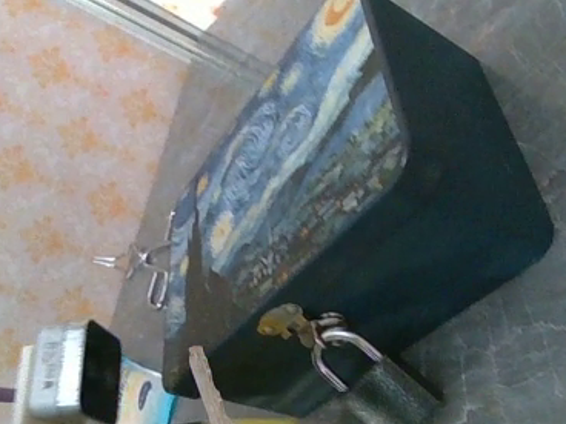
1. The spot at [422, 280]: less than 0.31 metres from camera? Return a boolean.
True
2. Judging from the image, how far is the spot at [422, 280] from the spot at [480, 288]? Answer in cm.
Approx. 2.5 centimetres
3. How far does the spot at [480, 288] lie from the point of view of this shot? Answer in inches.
Approx. 8.9 inches
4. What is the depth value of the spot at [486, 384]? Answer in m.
Approx. 0.216 metres
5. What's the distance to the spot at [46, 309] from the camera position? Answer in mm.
Approx. 720 millimetres
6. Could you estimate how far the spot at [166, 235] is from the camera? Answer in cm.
Approx. 59.3 centimetres
